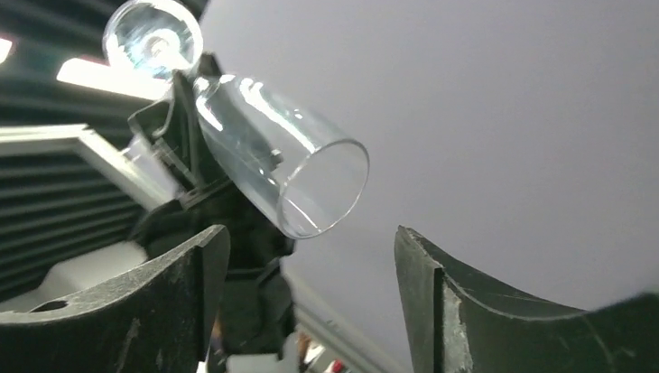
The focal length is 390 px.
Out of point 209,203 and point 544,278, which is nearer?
point 209,203

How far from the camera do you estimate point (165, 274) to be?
0.095 metres

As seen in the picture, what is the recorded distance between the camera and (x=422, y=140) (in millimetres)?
626

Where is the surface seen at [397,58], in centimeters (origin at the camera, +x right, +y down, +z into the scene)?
(10.7, -20.2, 61.9)

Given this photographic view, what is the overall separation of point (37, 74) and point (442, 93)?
2299 mm

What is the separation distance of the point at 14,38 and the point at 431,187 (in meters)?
2.205

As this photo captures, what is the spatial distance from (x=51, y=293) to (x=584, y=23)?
3623mm

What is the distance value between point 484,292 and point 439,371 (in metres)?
0.025

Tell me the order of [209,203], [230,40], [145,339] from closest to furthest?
[145,339] → [209,203] → [230,40]

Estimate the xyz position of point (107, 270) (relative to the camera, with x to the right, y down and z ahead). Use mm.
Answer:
(-1856, 703, 3235)

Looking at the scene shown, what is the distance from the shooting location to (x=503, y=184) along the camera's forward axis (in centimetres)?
60.2

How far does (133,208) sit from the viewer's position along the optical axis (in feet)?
11.739

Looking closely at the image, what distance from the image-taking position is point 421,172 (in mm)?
634

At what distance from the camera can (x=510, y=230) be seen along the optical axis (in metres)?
0.611

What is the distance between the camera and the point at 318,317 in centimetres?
70.4

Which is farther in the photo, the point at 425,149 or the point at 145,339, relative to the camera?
the point at 425,149

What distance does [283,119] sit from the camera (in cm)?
19.6

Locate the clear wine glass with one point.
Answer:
[284, 165]
